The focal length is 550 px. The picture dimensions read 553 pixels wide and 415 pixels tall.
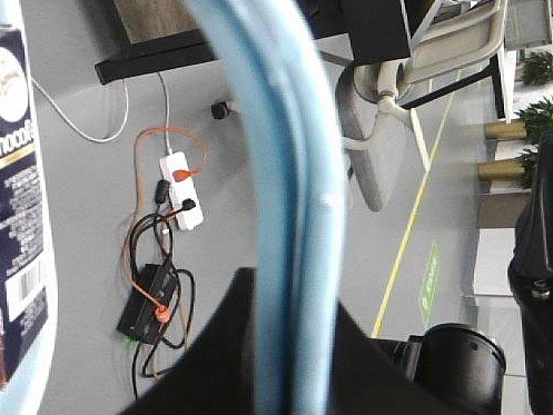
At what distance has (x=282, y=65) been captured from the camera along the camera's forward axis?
0.071 meters

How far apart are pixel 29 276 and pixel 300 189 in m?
0.159

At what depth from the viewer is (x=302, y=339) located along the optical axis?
0.274 ft

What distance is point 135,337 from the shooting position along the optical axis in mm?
1365

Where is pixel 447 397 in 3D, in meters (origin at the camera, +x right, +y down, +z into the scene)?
(0.133, 0.148, 0.442)

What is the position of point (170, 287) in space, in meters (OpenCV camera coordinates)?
(-0.277, 0.209, 1.464)

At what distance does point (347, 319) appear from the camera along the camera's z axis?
97mm

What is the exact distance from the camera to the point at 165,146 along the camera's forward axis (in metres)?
1.524

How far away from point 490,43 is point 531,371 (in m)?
1.264

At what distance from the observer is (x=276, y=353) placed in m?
0.081

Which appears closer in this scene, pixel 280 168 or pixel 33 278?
pixel 280 168

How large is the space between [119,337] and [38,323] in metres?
1.222

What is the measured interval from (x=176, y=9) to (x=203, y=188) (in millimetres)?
627

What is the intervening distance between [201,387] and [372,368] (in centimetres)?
2.5

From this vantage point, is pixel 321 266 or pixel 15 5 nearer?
pixel 321 266

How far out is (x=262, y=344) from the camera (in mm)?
84

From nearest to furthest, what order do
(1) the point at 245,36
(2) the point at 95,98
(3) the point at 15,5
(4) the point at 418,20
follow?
(1) the point at 245,36 < (3) the point at 15,5 < (4) the point at 418,20 < (2) the point at 95,98

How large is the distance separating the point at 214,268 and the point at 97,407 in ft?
1.738

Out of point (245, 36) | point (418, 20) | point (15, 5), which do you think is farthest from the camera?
point (418, 20)

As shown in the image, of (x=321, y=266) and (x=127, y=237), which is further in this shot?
(x=127, y=237)

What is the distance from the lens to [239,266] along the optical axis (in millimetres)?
1846

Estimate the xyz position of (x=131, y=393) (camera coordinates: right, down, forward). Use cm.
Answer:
(-36.0, 46.0, 141.3)

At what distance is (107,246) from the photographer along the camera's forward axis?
1.329 metres
